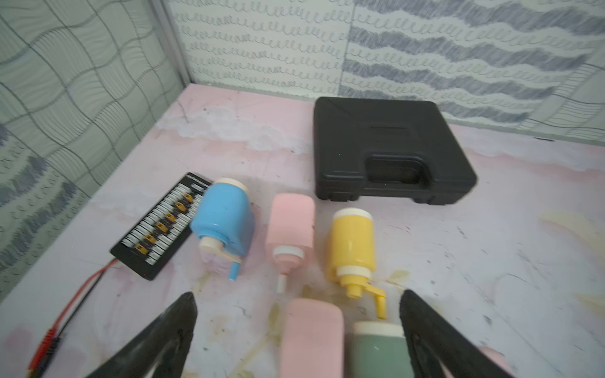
Looking at the wrist camera feed, what's the up/down separation between the pink pencil sharpener at column 311, row 337 and the gripper's pointing line? (in cm)
=> 10.2 down
Quick sanity check: is the green pencil sharpener at column 380, row 350 closer than 8 centimetres to the end effector tips? (yes/no)
=> no
How much does the wrist need to advance for the fingertips to be even with the pink pencil sharpener at column 311, row 337? (in cm) Just the number.
=> 4.3
how much left or right till im lined up with the pink pencil sharpener at column 311, row 337
(in cm)
=> 1.1 right
